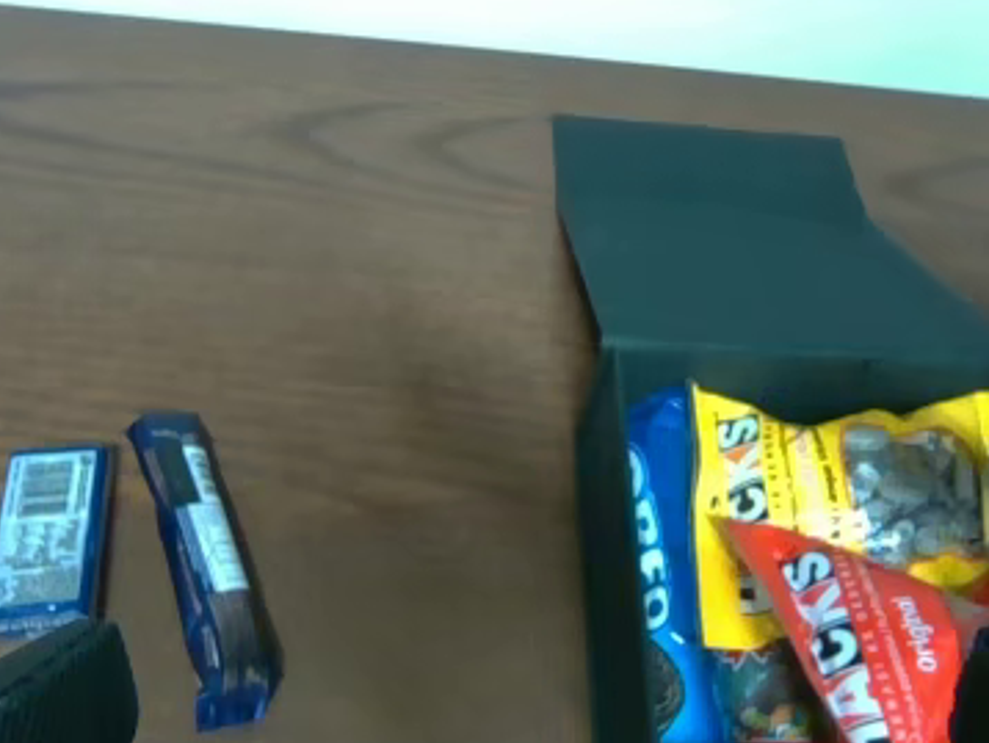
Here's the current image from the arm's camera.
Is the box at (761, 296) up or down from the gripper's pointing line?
Down.
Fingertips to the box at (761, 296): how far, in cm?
37.3 cm.
